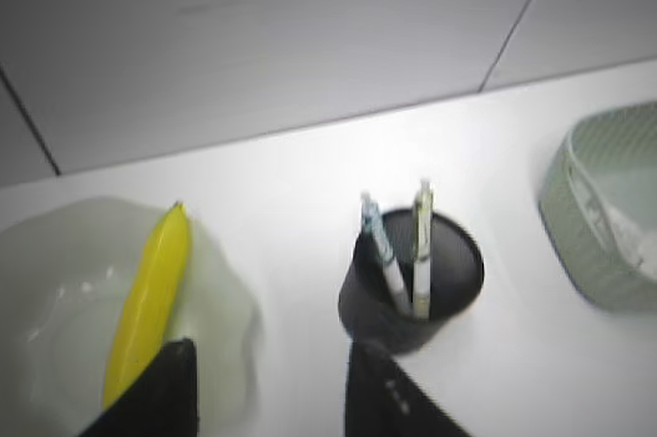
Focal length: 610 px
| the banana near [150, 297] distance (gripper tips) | 13 inches |
